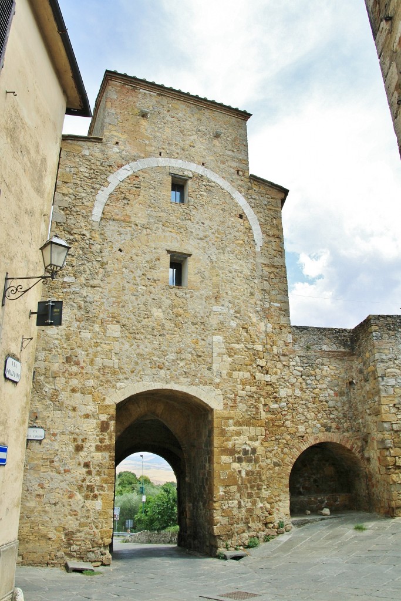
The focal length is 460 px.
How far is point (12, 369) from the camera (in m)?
5.479
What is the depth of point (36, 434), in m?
7.961
